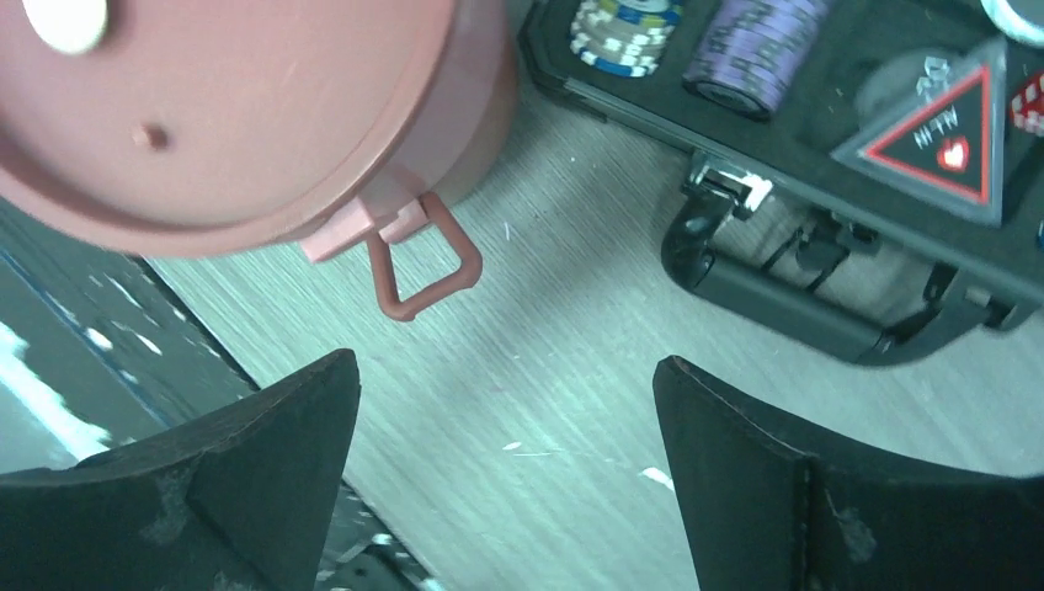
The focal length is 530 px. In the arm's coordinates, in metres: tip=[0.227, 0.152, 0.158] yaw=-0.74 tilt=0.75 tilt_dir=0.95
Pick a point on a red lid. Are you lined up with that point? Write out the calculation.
Red lid: at (193, 132)
Going straight down, the gripper lands at: (538, 299)
Error right in the picture: about -0.076 m
Error up in the picture: about 0.063 m
Picture right, in the arm's axes = (cos(yaw), sin(yaw)) = (cos(-0.74), sin(-0.74)) = (0.738, -0.674)
Picture up, in the arm's axes = (-sin(yaw), cos(yaw)) = (0.674, 0.738)
Move = error right * picture right + error up * picture up = -0.076 * (0.738, -0.674) + 0.063 * (0.674, 0.738) = (-0.014, 0.098) m
Target = tip + move = (0.227, 0.152) + (-0.014, 0.098) = (0.213, 0.250) m
Distance to move = sqrt((-0.014)^2 + 0.098^2) = 0.099 m
Lined up (within 0.02 m)? 0.099 >= 0.02, so no
